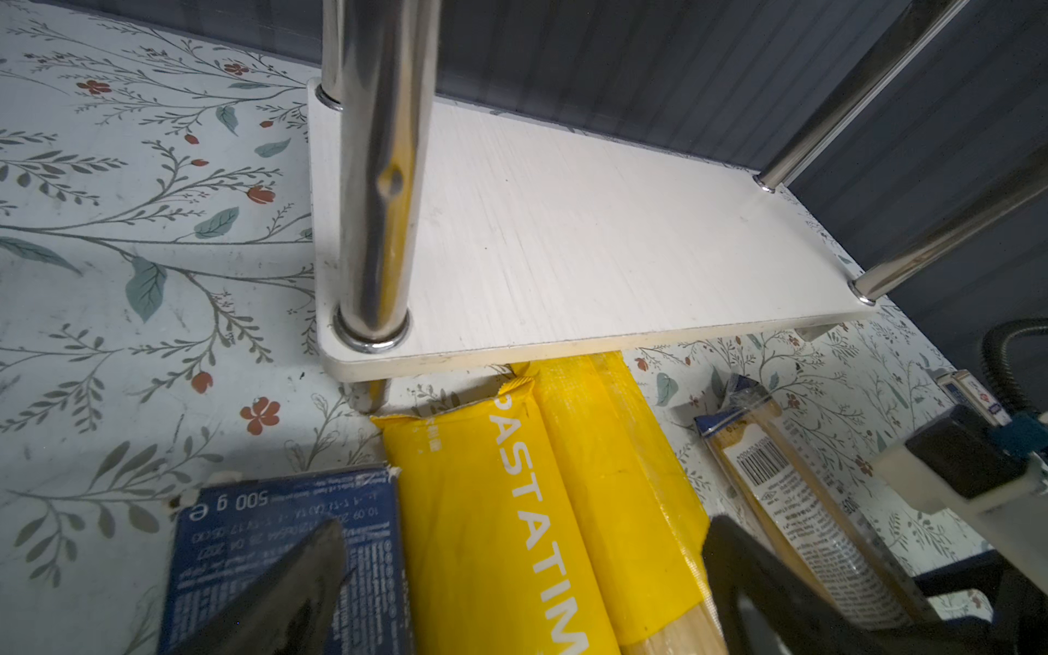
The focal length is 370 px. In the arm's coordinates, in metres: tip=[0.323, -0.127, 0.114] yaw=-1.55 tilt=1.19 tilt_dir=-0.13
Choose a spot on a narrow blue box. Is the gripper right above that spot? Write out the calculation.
Narrow blue box: pixel (245, 522)
Going straight down, the gripper lands at: (461, 577)
Gap right in the picture: about -0.079 m
Gap up in the picture: about 0.012 m
Picture right, in the arm's axes = (cos(yaw), sin(yaw)) = (cos(-1.55), sin(-1.55)) = (0.021, -1.000)
Picture up, in the arm's axes = (-sin(yaw), cos(yaw)) = (1.000, 0.021)
Move = gap right * picture right + gap up * picture up = -0.079 * (0.021, -1.000) + 0.012 * (1.000, 0.021) = (0.010, 0.079) m
Target = tip + move = (0.323, -0.127) + (0.010, 0.079) = (0.333, -0.048) m
Length of the move = sqrt(0.010^2 + 0.079^2) = 0.080 m
Lined up (within 0.02 m)? 0.080 >= 0.02, so no
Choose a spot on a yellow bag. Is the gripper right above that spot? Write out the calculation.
Yellow bag: pixel (642, 517)
Going straight down, the gripper lands at: (461, 577)
Gap right in the picture: about 0.094 m
Gap up in the picture: about 0.029 m
Picture right, in the arm's axes = (cos(yaw), sin(yaw)) = (cos(-1.55), sin(-1.55)) = (0.021, -1.000)
Picture up, in the arm's axes = (-sin(yaw), cos(yaw)) = (1.000, 0.021)
Move = gap right * picture right + gap up * picture up = 0.094 * (0.021, -1.000) + 0.029 * (1.000, 0.021) = (0.031, -0.093) m
Target = tip + move = (0.323, -0.127) + (0.031, -0.093) = (0.354, -0.220) m
Length of the move = sqrt(0.031^2 + (-0.093)^2) = 0.098 m
Lined up (within 0.02 m)? 0.098 >= 0.02, so no
